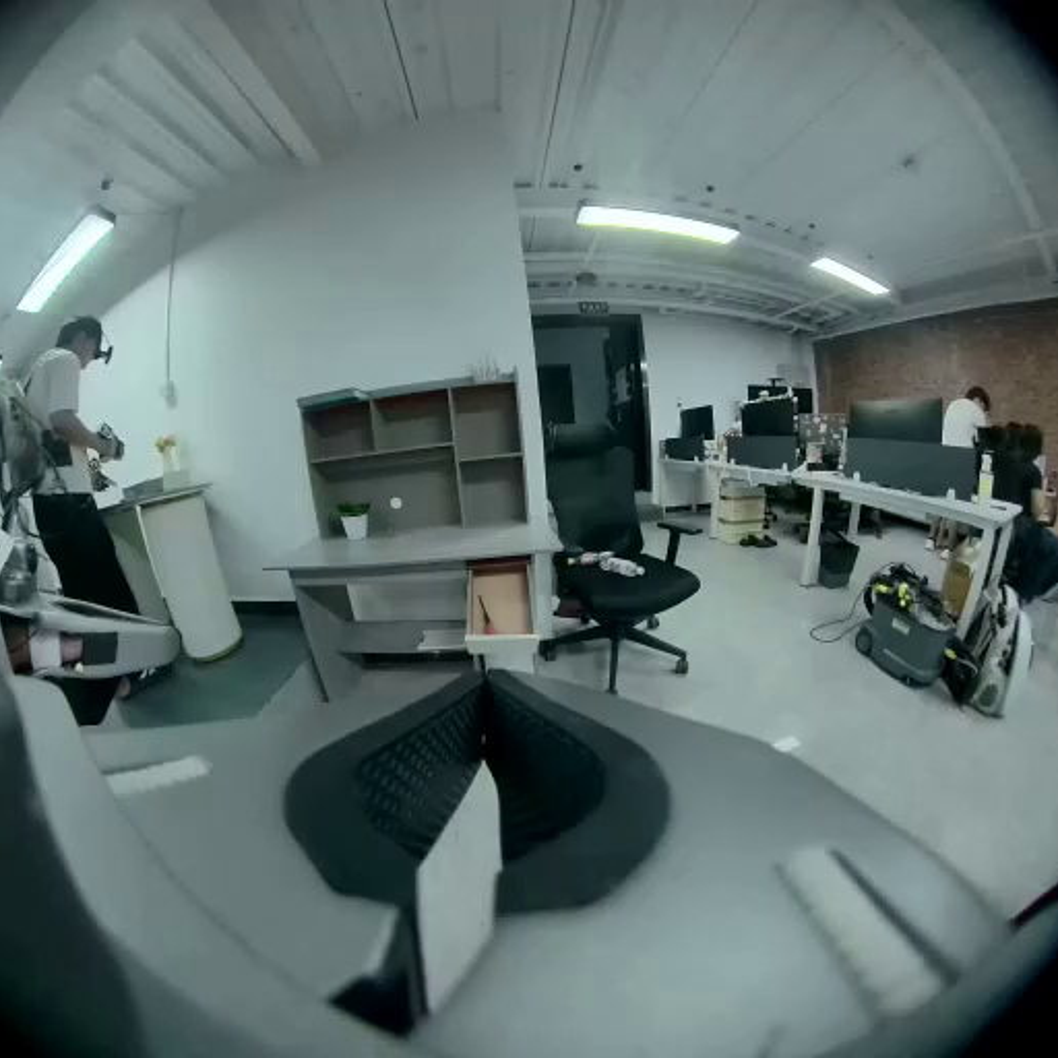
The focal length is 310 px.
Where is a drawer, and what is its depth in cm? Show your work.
Pixel: (501, 585)
Edges: (468, 616), (532, 616)
Size in pixels = 532 − 468 = 64 px
Real size ≈ 19.5 cm
Depth = focal length × real size / size in pixels = 310 × 19.5 / 64 = 94.5 cm
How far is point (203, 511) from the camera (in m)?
1.144
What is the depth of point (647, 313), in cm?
349.0
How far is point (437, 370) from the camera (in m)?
1.234
